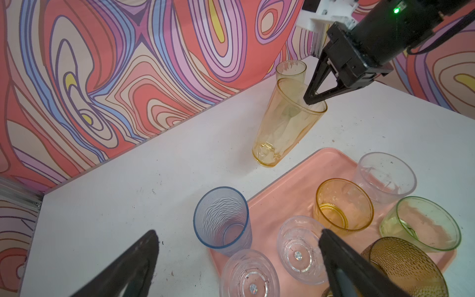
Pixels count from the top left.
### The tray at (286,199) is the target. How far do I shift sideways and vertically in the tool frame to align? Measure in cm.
It's 10.8 cm right and 18.6 cm down.

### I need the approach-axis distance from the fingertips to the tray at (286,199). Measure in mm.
About 224 mm.

